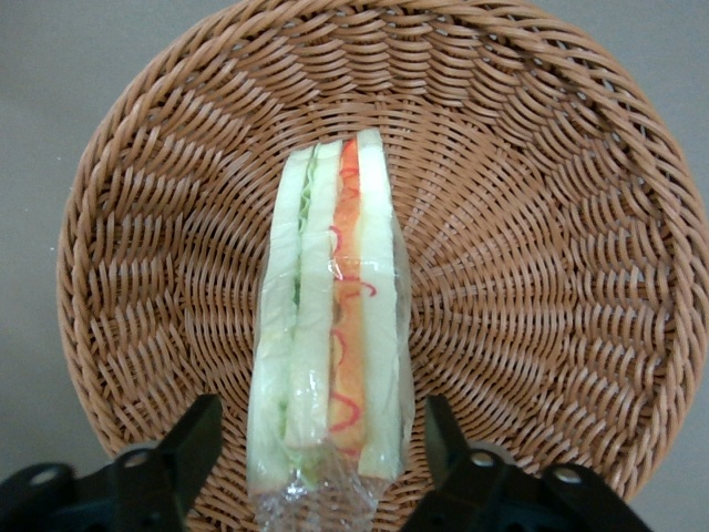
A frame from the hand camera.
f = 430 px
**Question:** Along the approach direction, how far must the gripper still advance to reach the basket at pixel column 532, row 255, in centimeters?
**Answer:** 6.7 cm

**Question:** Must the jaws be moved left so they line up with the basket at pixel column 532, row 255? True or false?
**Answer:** false

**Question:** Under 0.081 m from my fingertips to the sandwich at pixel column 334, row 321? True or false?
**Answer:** true

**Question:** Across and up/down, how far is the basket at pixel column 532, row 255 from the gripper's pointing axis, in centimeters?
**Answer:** 10.3 cm to the right / 5.0 cm up

